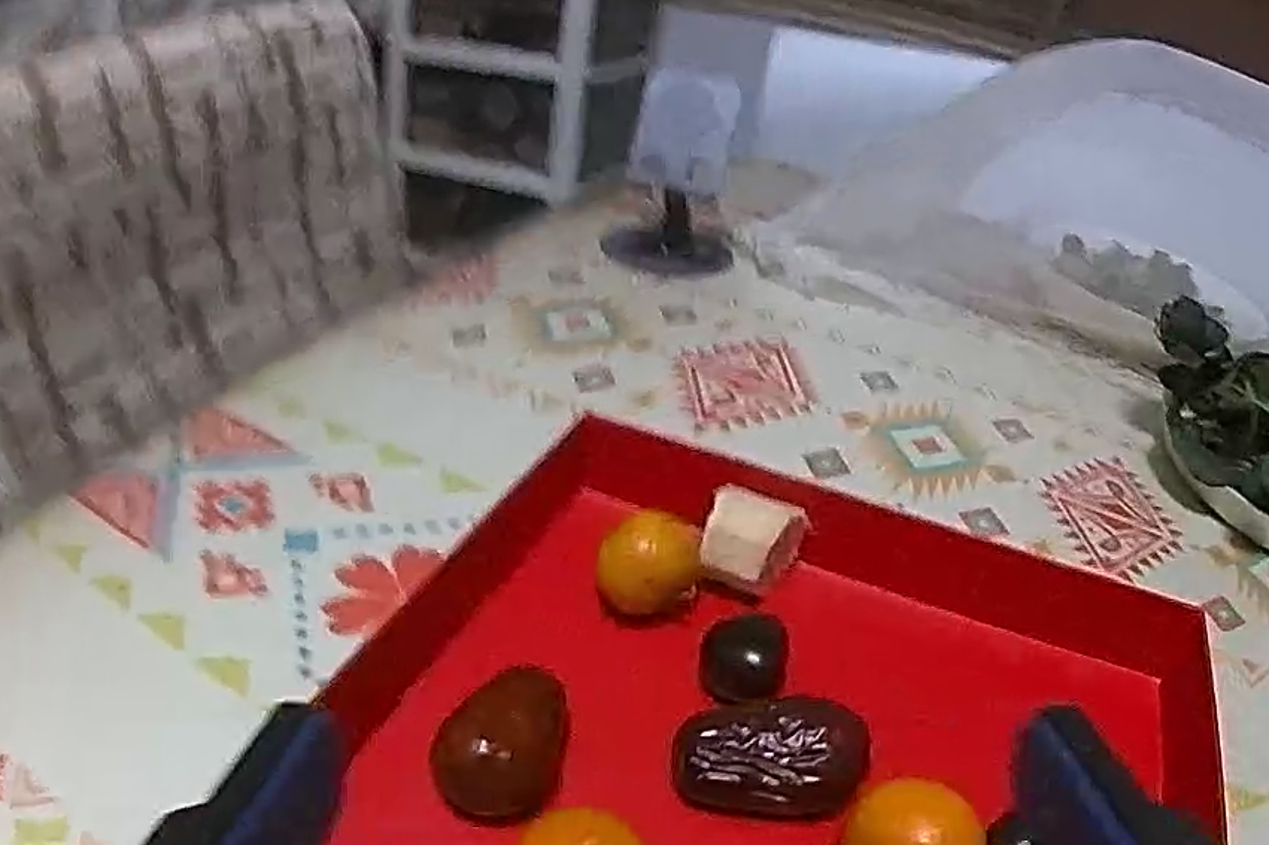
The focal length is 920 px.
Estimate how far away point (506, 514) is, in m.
0.284
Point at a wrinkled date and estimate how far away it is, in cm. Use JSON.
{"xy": [791, 754], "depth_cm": 22.4}
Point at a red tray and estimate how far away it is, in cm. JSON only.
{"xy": [940, 634], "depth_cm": 30.2}
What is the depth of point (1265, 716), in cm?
28.4
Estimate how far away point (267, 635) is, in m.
0.265
